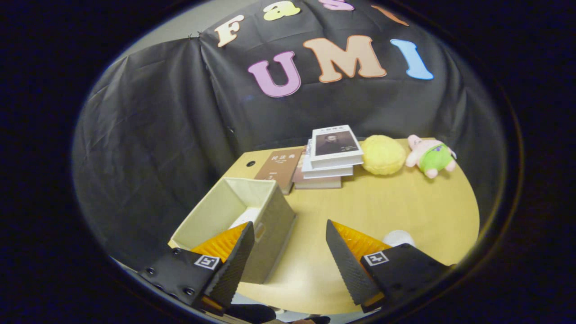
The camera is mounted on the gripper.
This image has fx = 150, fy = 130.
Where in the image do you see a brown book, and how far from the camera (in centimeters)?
(279, 166), 61 centimeters
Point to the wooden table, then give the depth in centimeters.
(405, 207), 31 centimeters
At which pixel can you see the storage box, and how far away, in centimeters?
(274, 220), 31 centimeters
